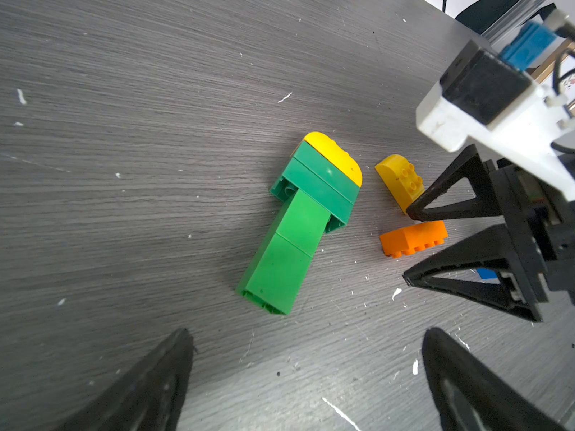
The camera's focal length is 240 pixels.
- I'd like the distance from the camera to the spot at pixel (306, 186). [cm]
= 18.0
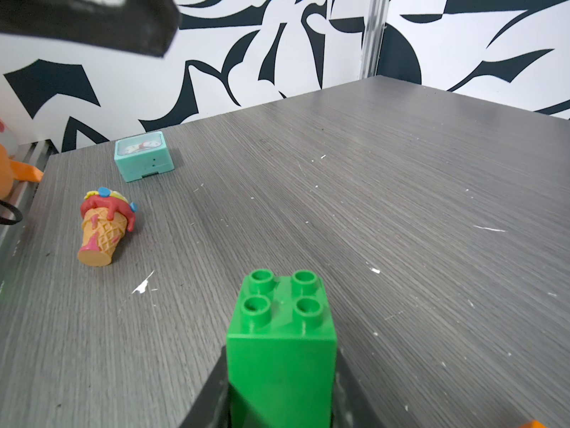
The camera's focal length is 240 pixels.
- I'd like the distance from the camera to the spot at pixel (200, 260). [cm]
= 19.8
